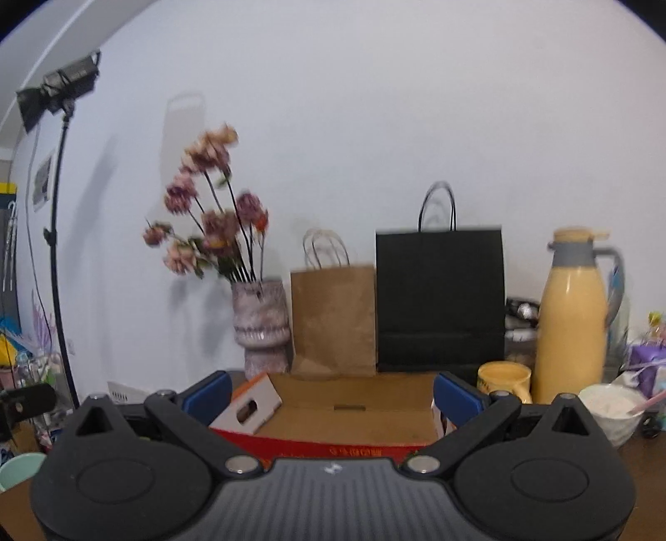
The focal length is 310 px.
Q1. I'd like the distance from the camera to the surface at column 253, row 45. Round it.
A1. 0.72 metres

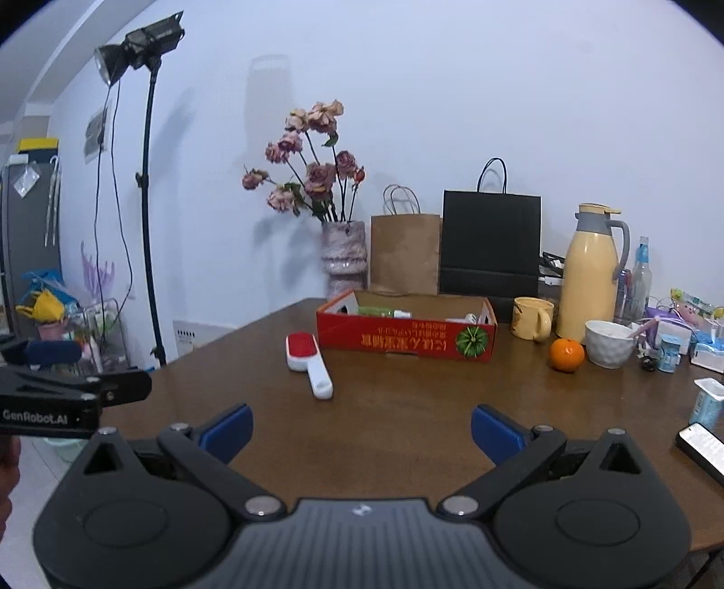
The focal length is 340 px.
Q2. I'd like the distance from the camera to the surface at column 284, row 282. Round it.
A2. 1.14 metres

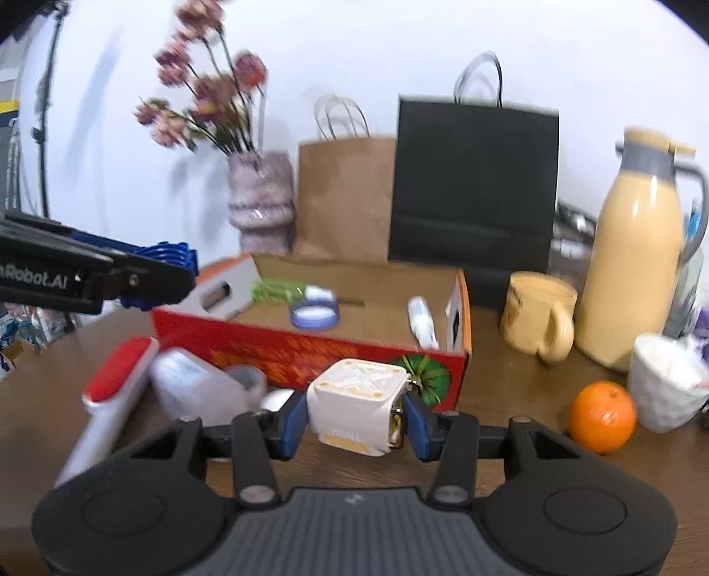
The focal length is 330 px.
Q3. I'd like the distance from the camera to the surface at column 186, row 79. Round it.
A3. 0.47 metres

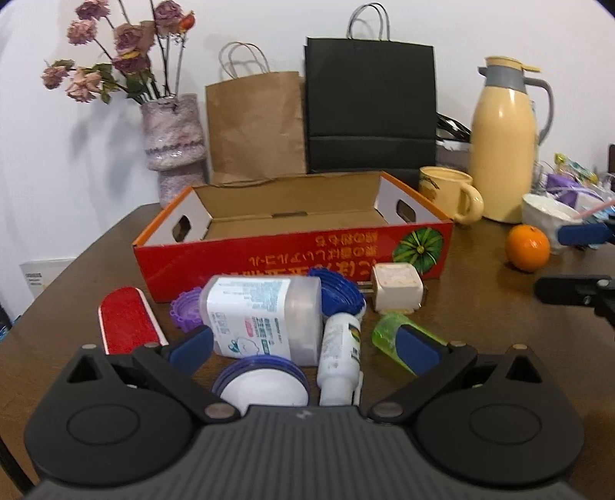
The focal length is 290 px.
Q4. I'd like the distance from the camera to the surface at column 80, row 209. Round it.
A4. 0.66 metres

